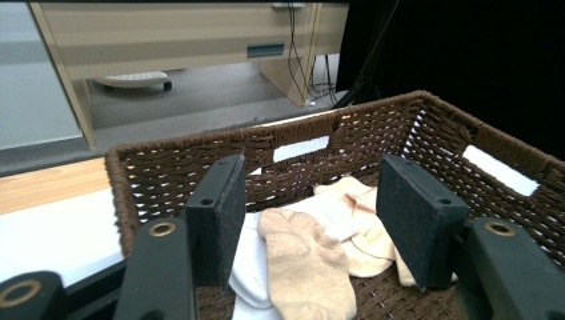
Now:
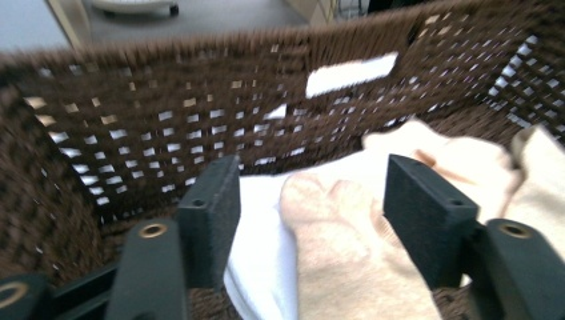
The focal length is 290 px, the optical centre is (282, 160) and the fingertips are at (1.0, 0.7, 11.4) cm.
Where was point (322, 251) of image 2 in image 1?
[281, 247]
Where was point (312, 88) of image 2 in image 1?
[277, 157]
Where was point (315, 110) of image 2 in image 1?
[279, 169]
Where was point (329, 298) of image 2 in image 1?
[285, 274]
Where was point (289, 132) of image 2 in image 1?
[264, 184]
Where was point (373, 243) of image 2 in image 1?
[312, 245]
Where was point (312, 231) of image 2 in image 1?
[275, 236]
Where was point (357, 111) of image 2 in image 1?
[307, 170]
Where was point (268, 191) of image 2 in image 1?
[250, 220]
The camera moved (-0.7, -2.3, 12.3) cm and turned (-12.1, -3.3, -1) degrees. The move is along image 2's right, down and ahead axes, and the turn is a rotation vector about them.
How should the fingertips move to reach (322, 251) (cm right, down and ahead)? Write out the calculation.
In image 1: (281, 247)
Lens distortion: small
Corrected for the turn = (281, 247) rotated by (12.1, 3.3, 1) degrees = (297, 183)
Shift in y = 183 − 251 = -68 px
Pixels from centre = 183 − 160 = 23 px
Depth = (focal length × move down − pixels from centre × move ahead) / shift = (290 × (-2.3) − 23 × 12.3) / (-68) = (-667 − 282.9) / (-68) = -949.9 / (-68) = 14.0 cm
Right of the camera = (x − centre x) × depth / focal length = (322 − 282) × 14.0 / 290 = 1.9 cm
Down from the camera = (y − centre y) × depth / focal length = (251 − 160) × 14.0 / 290 = 4.4 cm
From the fingertips = (right, down, depth) − fingertips = (1.9, 4.4, 14.0) − (1.0, 0.7, 11.4) = (0.9, 3.7, 2.6) cm
Between the fingers? no
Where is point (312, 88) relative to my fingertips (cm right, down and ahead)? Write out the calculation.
In image 1: (277, 157)
Lens distortion: small
Corrected for the turn = (277, 157) rotated by (12.1, 3.3, 1) degrees = (294, 95)
Shift in x = 294 − 312 = -18 px
Pixels from centre = 294 − 282 = 12 px
Depth = (focal length × move right − pixels from centre × move ahead) / shift = (290 × (-0.7) − 12 × 12.3) / (-18) = (-203 − 147.6) / (-18) = -350.6 / (-18) = 19.5 cm
Right of the camera = (x − centre x) × depth / focal length = (312 − 282) × 19.5 / 290 = 2.0 cm
Down from the camera = (y − centre y) × depth / focal length = (88 − 160) × 19.5 / 290 = -4.8 cm
From the fingertips = (right, down, depth) − fingertips = (2.0, -4.8, 19.5) − (1.0, 0.7, 11.4) = (1.0, -5.5, 8.1) cm
Between the fingers? no
